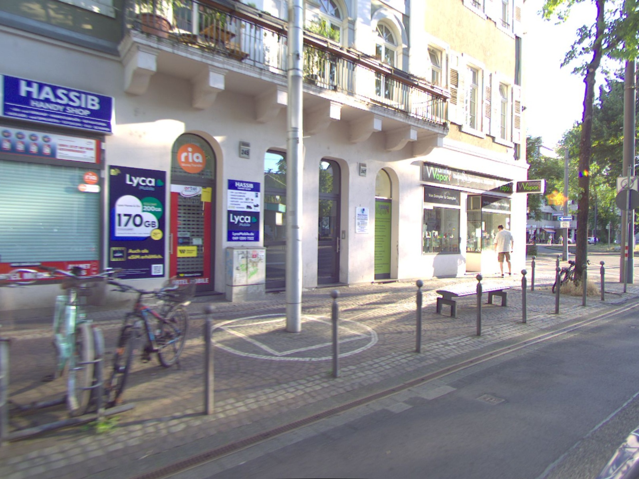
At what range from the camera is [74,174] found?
687cm

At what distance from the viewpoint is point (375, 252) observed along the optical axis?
11792 mm

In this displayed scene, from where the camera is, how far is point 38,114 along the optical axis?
20.9ft

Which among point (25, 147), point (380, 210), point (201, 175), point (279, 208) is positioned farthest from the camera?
point (380, 210)

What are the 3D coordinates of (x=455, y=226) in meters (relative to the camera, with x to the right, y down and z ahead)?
(4.94, -0.46, 14.26)

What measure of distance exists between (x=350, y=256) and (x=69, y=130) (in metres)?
6.86

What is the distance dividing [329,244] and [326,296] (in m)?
3.20

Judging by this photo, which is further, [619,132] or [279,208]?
[619,132]

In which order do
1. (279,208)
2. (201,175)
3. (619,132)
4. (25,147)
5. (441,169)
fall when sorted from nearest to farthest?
(25,147) < (201,175) < (279,208) < (441,169) < (619,132)

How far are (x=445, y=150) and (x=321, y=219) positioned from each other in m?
4.94

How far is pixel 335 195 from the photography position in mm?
10796

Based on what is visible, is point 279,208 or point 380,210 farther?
point 380,210

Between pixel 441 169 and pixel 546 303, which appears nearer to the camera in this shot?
pixel 546 303

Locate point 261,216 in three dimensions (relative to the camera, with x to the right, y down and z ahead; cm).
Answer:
(-131, -51, 903)

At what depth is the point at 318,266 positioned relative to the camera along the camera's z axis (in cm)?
1239

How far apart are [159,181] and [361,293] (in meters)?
5.07

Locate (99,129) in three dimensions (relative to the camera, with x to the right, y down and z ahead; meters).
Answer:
(-3.83, -1.85, 6.95)

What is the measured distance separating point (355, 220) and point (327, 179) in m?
1.87

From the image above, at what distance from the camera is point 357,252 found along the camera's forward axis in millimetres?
10922

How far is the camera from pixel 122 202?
23.8 ft

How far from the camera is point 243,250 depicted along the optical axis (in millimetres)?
8375

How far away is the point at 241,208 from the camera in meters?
8.69

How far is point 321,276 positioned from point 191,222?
3.62 meters
